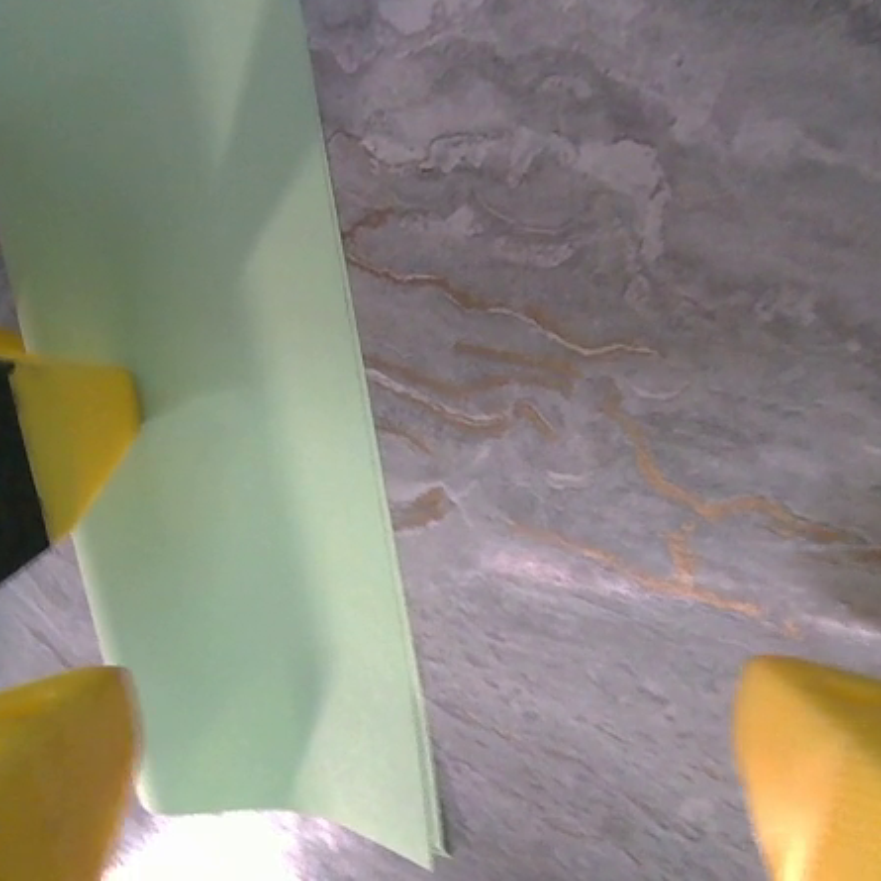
Aligning the TCP with the paper at pixel (137, 88) requires a shift to the left.
From the hand camera's perspective, the paper at pixel (137, 88) is offset from the gripper centerline by 6 cm up.
The fingertips would draw even with the paper at pixel (137, 88) after a forward move of 11 cm.
